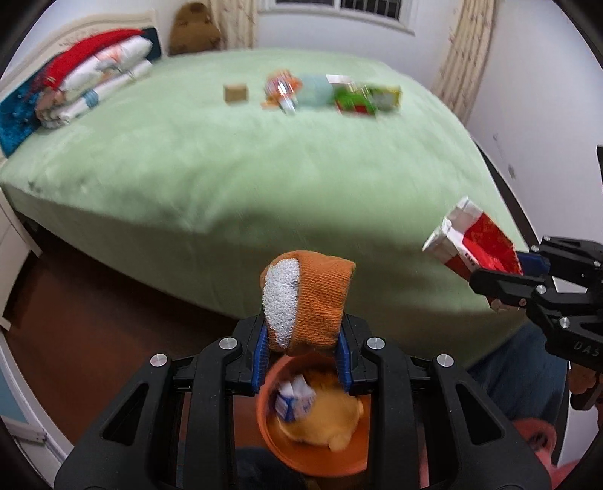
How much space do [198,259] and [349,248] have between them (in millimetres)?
179

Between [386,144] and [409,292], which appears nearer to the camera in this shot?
[409,292]

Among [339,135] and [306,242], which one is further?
[339,135]

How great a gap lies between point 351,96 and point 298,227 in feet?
0.884

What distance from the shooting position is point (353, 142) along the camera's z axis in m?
0.257

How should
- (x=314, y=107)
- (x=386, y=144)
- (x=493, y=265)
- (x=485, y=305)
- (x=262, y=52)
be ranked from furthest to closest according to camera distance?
1. (x=262, y=52)
2. (x=314, y=107)
3. (x=386, y=144)
4. (x=485, y=305)
5. (x=493, y=265)

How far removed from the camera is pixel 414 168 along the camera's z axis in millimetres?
234

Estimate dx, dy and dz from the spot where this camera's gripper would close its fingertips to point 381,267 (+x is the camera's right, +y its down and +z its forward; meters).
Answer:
(0.076, -0.014, 0.083)

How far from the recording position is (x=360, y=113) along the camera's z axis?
321 millimetres

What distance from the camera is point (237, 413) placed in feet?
1.510

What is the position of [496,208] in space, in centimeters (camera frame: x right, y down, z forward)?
(26.5, -5.0, 23.4)

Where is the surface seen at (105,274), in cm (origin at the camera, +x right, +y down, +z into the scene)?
(-77.4, 11.3, 66.0)

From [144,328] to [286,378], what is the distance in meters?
0.500

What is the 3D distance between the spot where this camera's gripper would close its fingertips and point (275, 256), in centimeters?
10.3

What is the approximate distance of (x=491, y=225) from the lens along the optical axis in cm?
11.0

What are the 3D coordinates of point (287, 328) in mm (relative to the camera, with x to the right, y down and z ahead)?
(-6, 32, 86)

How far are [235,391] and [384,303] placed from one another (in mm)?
214

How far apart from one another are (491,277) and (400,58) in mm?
2504

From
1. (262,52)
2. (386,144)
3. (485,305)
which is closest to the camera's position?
(485,305)

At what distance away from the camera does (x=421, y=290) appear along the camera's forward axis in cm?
21.9

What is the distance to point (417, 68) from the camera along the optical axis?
158.7 cm

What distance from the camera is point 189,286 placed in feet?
1.100

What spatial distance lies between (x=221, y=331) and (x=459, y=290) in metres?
0.600

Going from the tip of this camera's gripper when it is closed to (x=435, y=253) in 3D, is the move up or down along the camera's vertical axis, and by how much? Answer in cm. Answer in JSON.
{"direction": "up", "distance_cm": 3.0}

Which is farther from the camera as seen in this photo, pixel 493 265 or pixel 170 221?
pixel 170 221

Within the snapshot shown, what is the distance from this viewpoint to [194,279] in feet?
1.030

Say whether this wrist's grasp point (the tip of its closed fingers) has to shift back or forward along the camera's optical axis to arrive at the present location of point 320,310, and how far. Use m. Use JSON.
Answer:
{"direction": "back", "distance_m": 0.045}
